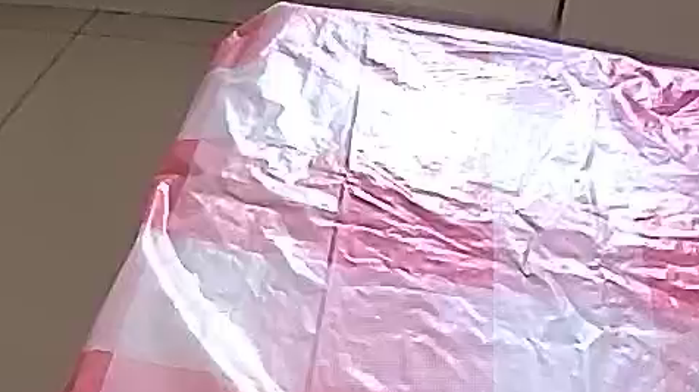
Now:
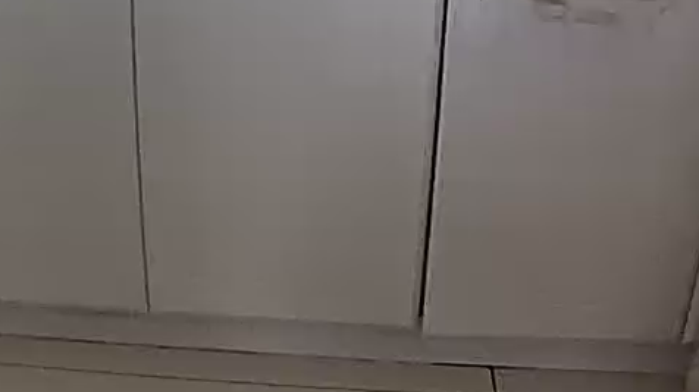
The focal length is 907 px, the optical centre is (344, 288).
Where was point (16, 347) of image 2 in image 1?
[147, 24]
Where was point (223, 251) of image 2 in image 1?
out of view
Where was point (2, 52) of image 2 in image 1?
out of view
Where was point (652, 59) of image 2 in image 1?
out of view
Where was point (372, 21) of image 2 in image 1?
out of view
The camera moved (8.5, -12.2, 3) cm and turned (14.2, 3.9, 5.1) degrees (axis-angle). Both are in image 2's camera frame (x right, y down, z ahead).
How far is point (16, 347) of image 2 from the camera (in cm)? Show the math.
In image 1: (147, 24)
Lens distortion: too large to triangulate
Depth by eye ≈ 127.4 cm
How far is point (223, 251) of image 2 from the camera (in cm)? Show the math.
In image 1: out of view, so can't triangulate
Depth by eye ≈ 118.3 cm
